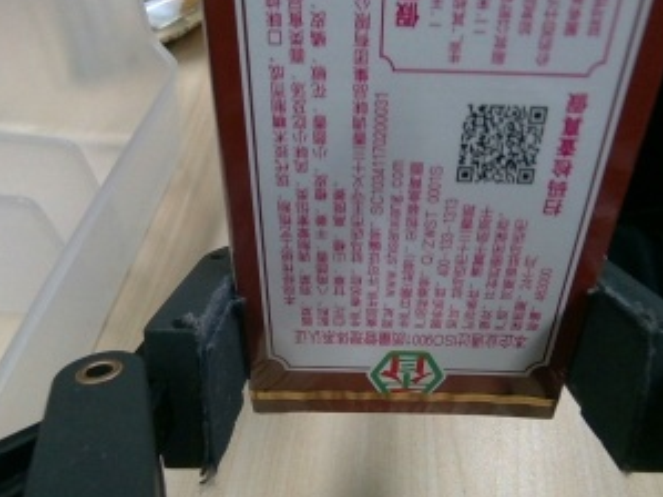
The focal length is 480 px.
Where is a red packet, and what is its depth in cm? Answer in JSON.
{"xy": [433, 103], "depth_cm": 6.2}
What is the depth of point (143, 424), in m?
0.052
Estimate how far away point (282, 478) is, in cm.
14.9
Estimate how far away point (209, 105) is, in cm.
28.0
